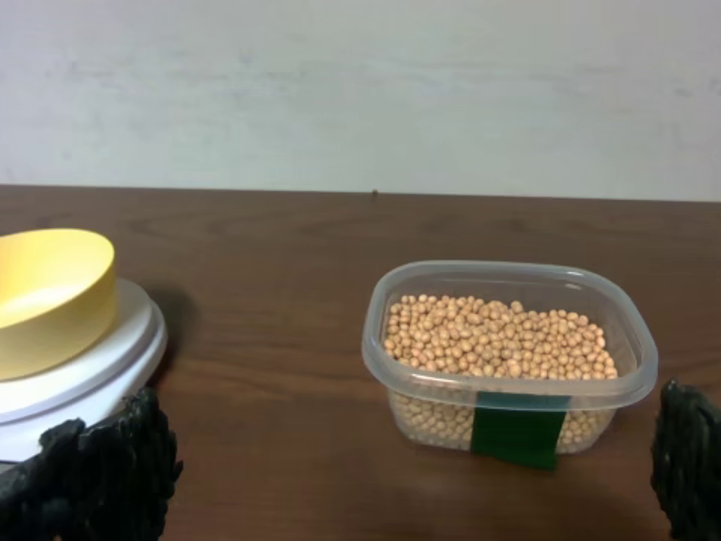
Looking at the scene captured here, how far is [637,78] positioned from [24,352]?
595 millimetres

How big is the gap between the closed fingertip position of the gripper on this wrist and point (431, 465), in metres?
0.205

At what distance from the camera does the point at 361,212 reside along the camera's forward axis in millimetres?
576

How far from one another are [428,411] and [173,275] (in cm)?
31.5

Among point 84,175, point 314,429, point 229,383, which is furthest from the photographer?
point 84,175

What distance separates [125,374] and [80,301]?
56 millimetres

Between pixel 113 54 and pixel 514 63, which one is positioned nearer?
pixel 514 63

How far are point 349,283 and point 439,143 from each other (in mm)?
230

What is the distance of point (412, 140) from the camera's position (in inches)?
22.73

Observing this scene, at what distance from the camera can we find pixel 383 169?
60.2 centimetres

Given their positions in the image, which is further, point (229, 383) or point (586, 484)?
point (229, 383)

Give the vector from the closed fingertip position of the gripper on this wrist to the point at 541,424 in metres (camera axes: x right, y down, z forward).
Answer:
(0.088, 0.047, 0.156)

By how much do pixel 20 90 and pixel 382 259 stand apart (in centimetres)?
48.7

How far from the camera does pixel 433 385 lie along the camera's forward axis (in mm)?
240

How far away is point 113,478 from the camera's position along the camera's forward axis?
0.080m

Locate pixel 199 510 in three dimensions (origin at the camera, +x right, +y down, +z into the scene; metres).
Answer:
(-0.087, 0.130, 0.272)

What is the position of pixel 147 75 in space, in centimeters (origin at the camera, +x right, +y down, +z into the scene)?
(-24.3, -22.4, 58.1)

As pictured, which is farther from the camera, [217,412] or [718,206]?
[718,206]

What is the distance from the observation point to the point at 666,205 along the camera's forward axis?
55.2 cm

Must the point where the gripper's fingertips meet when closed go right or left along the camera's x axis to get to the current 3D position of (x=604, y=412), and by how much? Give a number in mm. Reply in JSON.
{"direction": "right", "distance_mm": 122}

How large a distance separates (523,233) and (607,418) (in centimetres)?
28.7

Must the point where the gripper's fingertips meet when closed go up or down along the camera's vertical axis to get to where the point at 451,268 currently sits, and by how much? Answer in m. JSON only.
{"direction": "up", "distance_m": 0.036}

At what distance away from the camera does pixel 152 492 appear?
0.090 metres

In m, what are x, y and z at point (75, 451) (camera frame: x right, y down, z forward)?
(-0.041, 0.026, 0.075)

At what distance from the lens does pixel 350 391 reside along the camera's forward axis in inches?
13.24

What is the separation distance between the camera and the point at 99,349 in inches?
12.69

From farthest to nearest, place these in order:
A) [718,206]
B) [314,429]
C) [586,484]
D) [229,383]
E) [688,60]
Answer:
1. [718,206]
2. [688,60]
3. [229,383]
4. [314,429]
5. [586,484]
